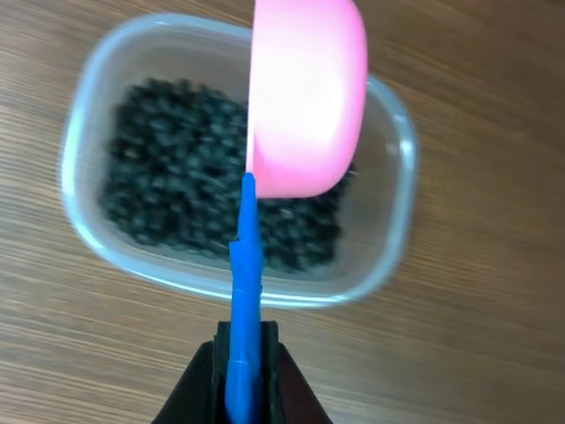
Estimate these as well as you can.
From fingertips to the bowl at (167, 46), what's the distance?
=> Roughly 14.6cm.
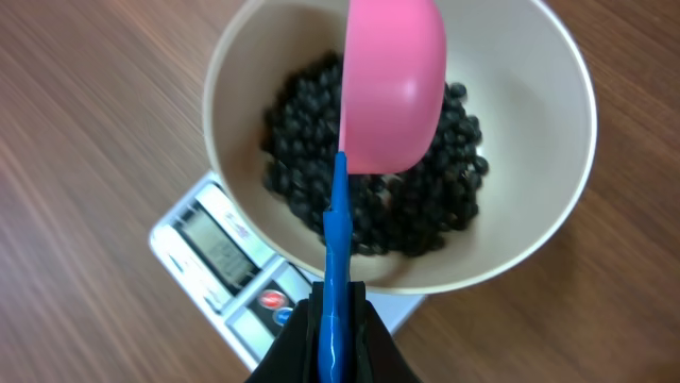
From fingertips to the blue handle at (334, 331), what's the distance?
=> Roughly 2.4cm.
